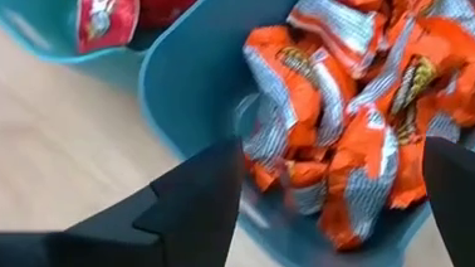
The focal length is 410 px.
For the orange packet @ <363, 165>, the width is 3.0 cm.
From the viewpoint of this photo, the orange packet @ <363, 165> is 19.0 cm away.
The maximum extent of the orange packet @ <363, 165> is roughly 7.0 cm.
